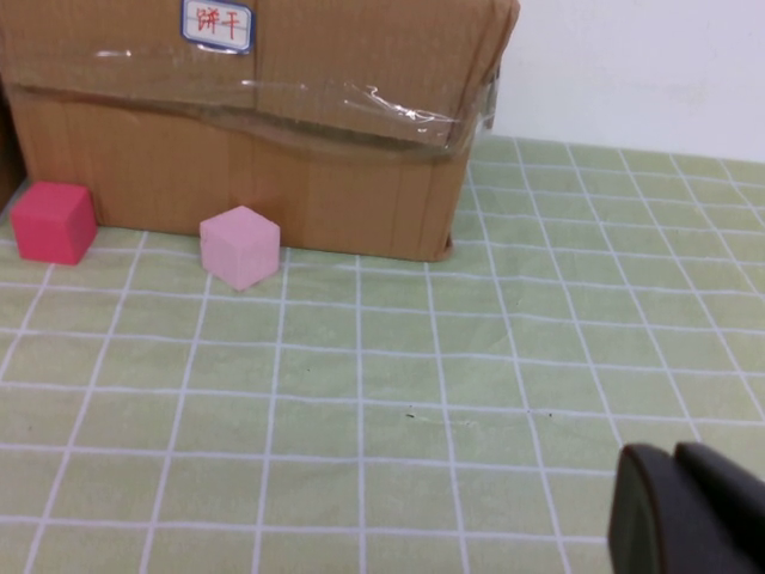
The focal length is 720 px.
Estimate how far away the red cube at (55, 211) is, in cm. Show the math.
True size ~ 5.2 cm
Endpoints: (49, 262), (59, 183)
Apparent size = sqrt((59 - 49)**2 + (262 - 183)**2) = 80 px
Distance from the camera = focal length * true size / apparent size = 720 * 5.2 / 80 = 46.8 cm
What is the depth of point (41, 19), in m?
0.40
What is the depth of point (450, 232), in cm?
53.3
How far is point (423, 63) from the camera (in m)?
0.42
